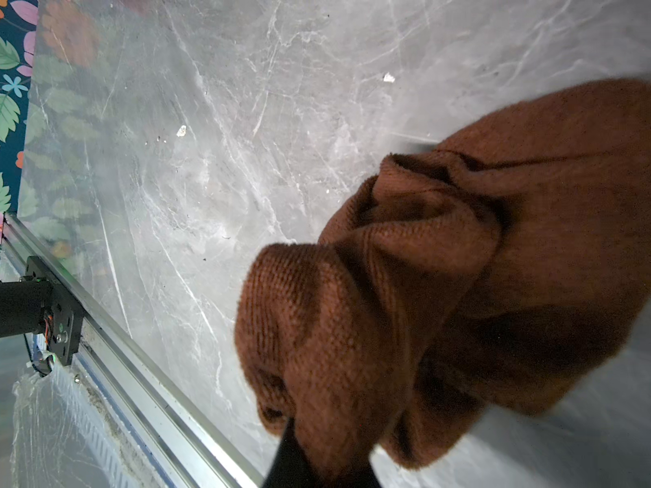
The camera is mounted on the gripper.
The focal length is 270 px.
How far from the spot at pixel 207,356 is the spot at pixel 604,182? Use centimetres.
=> Roughly 23.0 cm.
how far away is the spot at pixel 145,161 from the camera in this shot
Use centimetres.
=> Roughly 25.2 cm.
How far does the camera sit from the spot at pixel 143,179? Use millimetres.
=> Roughly 252 mm.
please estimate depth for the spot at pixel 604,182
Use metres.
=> Roughly 0.086 m.
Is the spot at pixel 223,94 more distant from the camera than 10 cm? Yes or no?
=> Yes.
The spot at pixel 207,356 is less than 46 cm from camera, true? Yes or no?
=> Yes.
